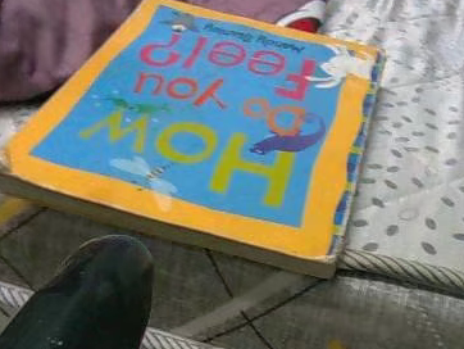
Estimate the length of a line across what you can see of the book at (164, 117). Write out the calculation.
Real span ≈ 16.8 cm
Edges: (57, 92), (360, 165)
Apparent span = √((360 - 57)² + (165 - 92)²) = 312 px
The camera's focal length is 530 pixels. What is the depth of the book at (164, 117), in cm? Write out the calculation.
Depth = focal length × real span / apparent span = 530 × 16.8 / 312 = 28.5 cm
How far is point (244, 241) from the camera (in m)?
0.232
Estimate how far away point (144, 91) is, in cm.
29.3
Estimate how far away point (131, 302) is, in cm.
8.8
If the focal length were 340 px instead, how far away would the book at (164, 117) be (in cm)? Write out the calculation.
Depth = focal length × real span / apparent span = 340 × 16.8 / 312 = 18.3 cm
